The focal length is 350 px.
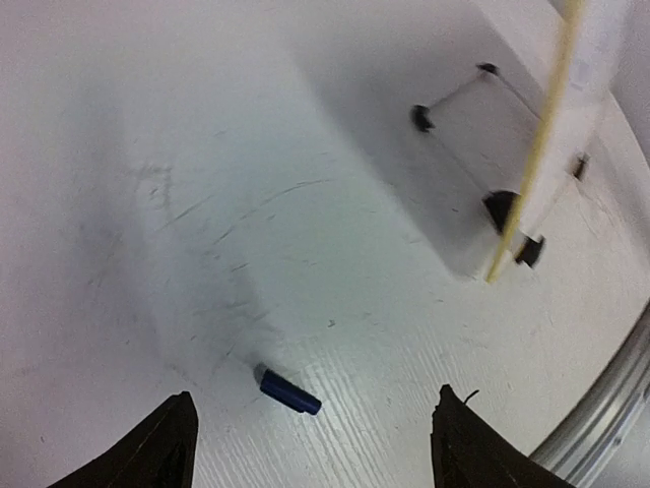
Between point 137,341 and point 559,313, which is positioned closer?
point 137,341

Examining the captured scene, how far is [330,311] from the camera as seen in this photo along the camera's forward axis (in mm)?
218

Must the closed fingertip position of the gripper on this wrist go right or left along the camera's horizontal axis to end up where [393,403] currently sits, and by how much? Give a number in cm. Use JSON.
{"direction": "right", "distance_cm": 5.3}

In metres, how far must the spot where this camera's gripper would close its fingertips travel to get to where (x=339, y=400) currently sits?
0.126

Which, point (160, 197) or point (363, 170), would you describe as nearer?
point (160, 197)

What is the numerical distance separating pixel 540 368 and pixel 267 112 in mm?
317

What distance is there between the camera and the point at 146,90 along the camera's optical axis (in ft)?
0.721

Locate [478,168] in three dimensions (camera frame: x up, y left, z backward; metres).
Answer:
(0.061, -0.143, -0.277)

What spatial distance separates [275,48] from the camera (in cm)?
25.4

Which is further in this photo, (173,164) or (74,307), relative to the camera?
(173,164)

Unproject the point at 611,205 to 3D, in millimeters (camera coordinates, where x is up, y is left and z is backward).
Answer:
(42, -387, -336)

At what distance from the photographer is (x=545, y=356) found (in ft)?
0.840

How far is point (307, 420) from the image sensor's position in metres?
0.199

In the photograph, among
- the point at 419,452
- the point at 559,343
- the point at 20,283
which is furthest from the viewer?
the point at 559,343

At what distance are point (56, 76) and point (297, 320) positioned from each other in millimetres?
271

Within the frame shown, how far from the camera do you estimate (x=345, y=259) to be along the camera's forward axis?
22.8 cm

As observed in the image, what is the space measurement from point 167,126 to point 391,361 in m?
0.223

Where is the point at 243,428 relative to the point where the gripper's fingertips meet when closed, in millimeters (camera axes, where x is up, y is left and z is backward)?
(-66, 45, -95)

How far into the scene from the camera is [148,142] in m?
0.212

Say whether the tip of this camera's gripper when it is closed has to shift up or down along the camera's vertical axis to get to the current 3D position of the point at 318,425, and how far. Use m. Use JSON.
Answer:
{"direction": "down", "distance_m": 0.068}

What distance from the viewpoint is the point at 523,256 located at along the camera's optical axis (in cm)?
26.2

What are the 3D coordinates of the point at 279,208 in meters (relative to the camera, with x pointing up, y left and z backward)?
(0.019, 0.024, -0.225)

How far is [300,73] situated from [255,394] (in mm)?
235

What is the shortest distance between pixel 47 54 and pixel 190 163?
187 mm

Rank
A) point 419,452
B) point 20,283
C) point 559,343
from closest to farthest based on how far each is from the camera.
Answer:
point 20,283 → point 419,452 → point 559,343

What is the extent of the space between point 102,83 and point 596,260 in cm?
51.1

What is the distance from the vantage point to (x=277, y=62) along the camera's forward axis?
251 mm
